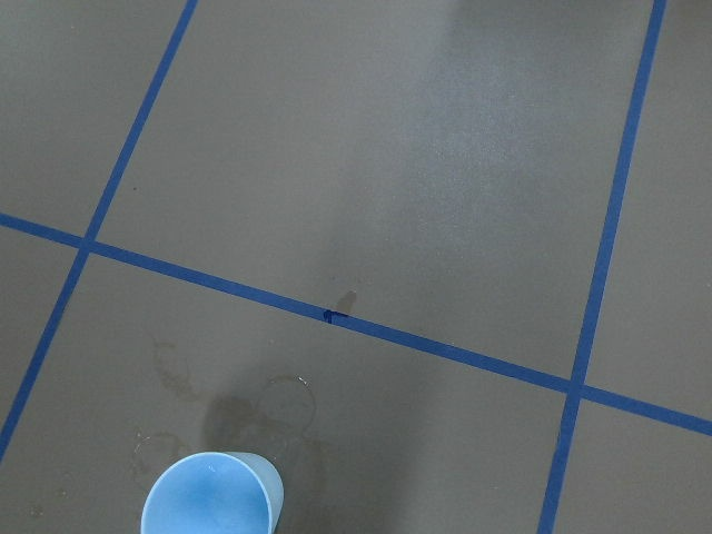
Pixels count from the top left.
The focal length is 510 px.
deeper of the point at (x=68, y=106) and the point at (x=511, y=511)	The point at (x=68, y=106).
viewer distance to the point at (x=702, y=87)	41.1 cm.
the point at (x=156, y=145) depth value	43.5 cm.
relative depth the point at (x=233, y=19) wrt the point at (x=682, y=298)	7.5 cm.
viewer distance to the point at (x=450, y=82)	42.7 cm.
